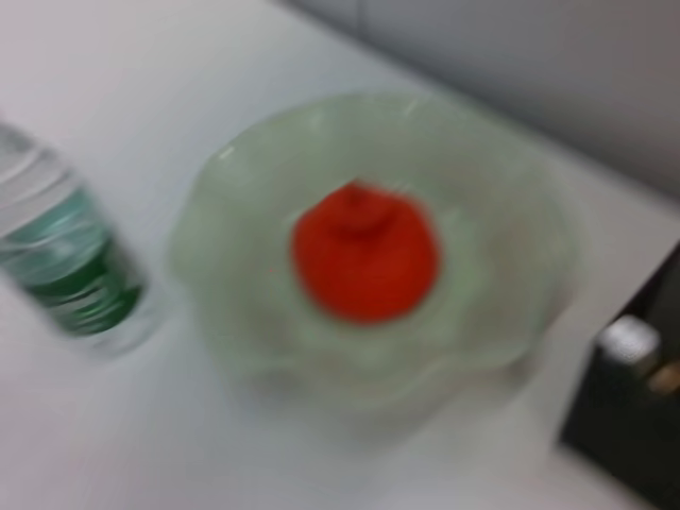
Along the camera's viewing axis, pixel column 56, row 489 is 34.1cm out.
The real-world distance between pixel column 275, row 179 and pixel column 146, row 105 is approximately 16.9cm.
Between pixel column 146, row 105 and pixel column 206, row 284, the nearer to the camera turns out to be pixel column 206, row 284.
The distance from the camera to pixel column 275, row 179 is 40.3cm.
